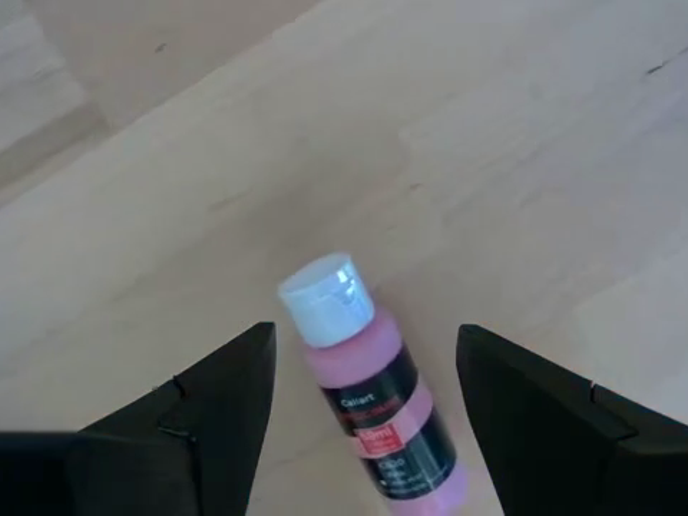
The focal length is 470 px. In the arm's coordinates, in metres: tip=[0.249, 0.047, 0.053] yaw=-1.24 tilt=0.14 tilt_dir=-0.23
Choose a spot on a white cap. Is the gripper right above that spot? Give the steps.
White cap: at (326, 298)
Spot straight below the gripper: (346, 295)
Offset right in the image ≈ -0.007 m
Offset up in the image ≈ -0.001 m
Image right, in the arm's axes = (cos(yaw), sin(yaw)) = (cos(-1.24), sin(-1.24)) = (0.325, -0.946)
Image up, in the arm's axes = (-sin(yaw), cos(yaw)) = (0.946, 0.325)
Move = offset right × image right + offset up × image up = -0.007 × (0.325, -0.946) + (-0.001) × (0.946, 0.325) = (-0.003, 0.006) m
New position = tip + move = (0.249, 0.047) + (-0.003, 0.006) = (0.246, 0.053) m
Length of the move = √((-0.003)² + 0.006²) = 0.007 m
Lined up (within 0.02 m)? 0.007 < 0.02, so yes
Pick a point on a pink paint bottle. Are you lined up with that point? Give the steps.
Pink paint bottle: at (371, 402)
Spot straight below the gripper: (346, 295)
Offset right in the image ≈ 0.008 m
Offset up in the image ≈ -0.035 m
Image right, in the arm's axes = (cos(yaw), sin(yaw)) = (cos(-1.24), sin(-1.24)) = (0.325, -0.946)
Image up, in the arm's axes = (-sin(yaw), cos(yaw)) = (0.946, 0.325)
Move = offset right × image right + offset up × image up = 0.008 × (0.325, -0.946) + (-0.035) × (0.946, 0.325) = (-0.031, -0.019) m
New position = tip + move = (0.249, 0.047) + (-0.031, -0.019) = (0.218, 0.028) m
Length of the move = √((-0.031)² + (-0.019)²) = 0.036 m
Lined up (within 0.02 m)? 0.036 ≥ 0.02, so no
